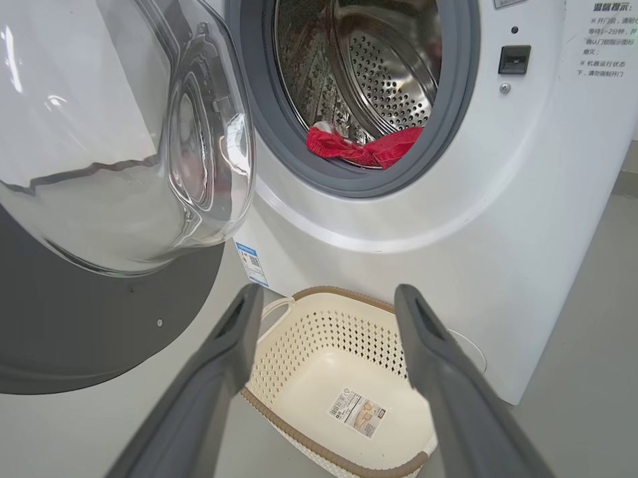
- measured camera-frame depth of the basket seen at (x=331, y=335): 624mm.
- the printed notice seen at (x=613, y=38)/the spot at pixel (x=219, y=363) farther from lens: The printed notice seen at (x=613, y=38).
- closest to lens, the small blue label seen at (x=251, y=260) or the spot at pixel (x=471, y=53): The spot at pixel (x=471, y=53).
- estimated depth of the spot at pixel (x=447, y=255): 414mm.
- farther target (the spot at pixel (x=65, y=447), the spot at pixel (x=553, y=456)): The spot at pixel (x=65, y=447).
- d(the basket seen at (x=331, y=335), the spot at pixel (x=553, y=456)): 384mm.
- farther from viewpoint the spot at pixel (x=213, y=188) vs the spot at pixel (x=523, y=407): The spot at pixel (x=523, y=407).
